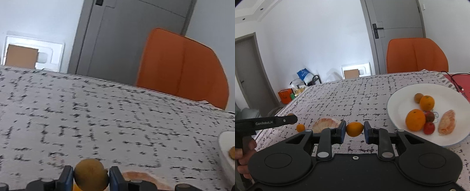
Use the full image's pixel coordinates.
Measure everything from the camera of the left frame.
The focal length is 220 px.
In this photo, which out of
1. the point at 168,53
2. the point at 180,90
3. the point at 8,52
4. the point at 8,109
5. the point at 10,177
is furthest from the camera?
the point at 8,52

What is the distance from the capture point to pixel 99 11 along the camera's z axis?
1.543 m

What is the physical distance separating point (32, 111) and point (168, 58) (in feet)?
1.986

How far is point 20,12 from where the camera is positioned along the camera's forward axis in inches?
55.85

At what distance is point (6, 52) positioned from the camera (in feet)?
4.790

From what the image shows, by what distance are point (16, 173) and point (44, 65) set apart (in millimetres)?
1520

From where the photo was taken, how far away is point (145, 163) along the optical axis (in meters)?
0.271

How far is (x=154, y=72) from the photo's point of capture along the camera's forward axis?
2.404 ft

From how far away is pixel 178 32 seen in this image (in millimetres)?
1760

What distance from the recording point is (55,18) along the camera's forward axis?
4.935 ft

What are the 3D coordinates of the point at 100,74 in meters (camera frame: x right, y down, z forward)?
(-0.138, -0.172, 1.762)

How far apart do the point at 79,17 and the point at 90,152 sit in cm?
146.6

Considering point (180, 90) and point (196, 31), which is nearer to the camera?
point (180, 90)

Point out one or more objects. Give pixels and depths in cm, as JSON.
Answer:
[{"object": "brown kiwi", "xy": [91, 175], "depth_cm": 12.6}]

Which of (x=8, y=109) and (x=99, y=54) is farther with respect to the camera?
(x=99, y=54)

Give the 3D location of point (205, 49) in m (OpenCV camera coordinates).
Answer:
(0.389, -0.210, 0.889)

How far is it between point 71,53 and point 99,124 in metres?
1.400

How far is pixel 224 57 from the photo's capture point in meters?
1.297
